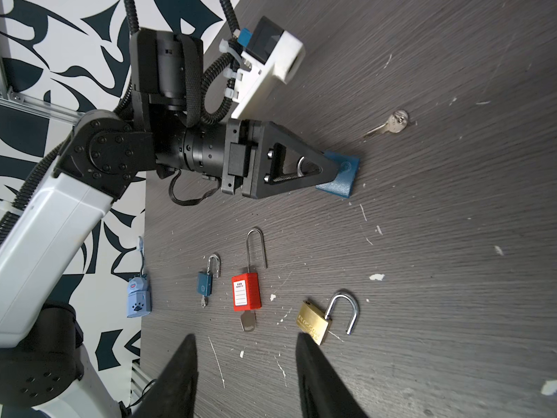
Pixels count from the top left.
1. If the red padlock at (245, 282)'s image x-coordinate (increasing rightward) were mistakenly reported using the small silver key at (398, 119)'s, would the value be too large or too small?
Too large
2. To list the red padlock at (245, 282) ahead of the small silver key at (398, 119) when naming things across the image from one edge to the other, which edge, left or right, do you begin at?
Left
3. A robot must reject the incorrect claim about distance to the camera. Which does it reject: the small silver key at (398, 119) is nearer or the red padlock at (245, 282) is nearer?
The red padlock is nearer
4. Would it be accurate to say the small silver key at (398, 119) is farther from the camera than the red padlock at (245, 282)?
No
